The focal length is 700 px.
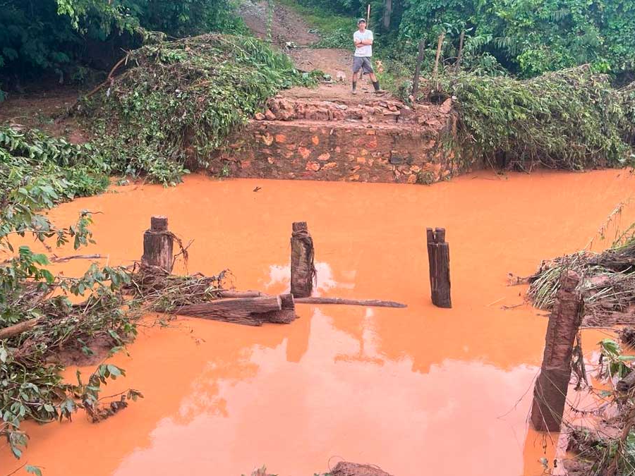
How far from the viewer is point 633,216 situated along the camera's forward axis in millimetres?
9723

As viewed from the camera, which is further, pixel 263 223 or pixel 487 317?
pixel 263 223

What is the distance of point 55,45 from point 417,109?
23.6ft

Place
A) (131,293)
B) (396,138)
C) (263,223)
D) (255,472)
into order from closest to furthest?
(255,472) → (131,293) → (263,223) → (396,138)

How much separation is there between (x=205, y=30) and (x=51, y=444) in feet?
39.1

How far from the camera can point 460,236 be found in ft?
28.4

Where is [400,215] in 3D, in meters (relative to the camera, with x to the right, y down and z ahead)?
(1.14, -0.31, 9.57)

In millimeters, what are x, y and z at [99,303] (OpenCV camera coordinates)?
(-1700, 511, 5517)

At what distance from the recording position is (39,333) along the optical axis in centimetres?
497

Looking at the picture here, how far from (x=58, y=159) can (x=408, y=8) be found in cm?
1028

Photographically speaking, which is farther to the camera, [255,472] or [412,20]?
[412,20]

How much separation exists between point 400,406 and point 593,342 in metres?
2.00

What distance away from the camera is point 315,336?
19.4ft

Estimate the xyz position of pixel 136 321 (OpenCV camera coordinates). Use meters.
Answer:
(-1.50, 0.69, 5.85)

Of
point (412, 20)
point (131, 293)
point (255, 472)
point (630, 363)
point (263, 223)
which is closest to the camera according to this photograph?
point (255, 472)

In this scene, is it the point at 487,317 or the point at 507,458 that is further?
the point at 487,317

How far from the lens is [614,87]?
13983 millimetres

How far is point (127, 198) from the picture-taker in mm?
9803

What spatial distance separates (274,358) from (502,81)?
8420mm

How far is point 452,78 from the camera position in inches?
483

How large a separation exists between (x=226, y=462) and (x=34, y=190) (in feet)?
6.79

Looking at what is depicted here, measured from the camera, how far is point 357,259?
25.5ft

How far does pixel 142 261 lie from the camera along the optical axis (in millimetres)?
6258
